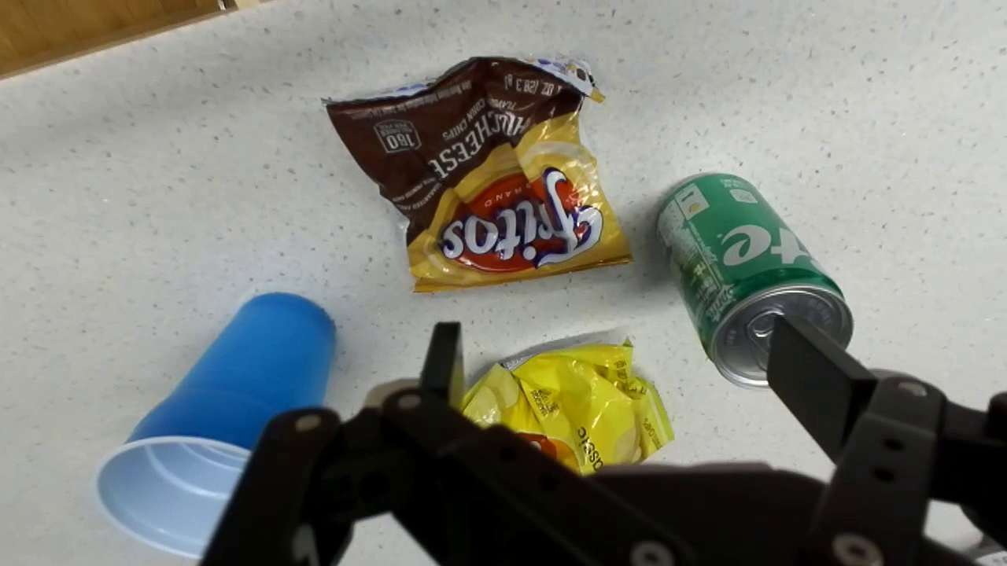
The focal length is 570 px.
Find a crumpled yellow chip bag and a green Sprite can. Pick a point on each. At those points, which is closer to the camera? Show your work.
Crumpled yellow chip bag: at (587, 405), depth: about 34.2 cm
Green Sprite can: at (735, 244), depth: about 23.9 cm
Compare the depths: 23.9 < 34.2
Closer to the camera: green Sprite can
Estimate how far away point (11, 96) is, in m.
0.264
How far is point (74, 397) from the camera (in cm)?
37.2
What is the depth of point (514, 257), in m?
0.298
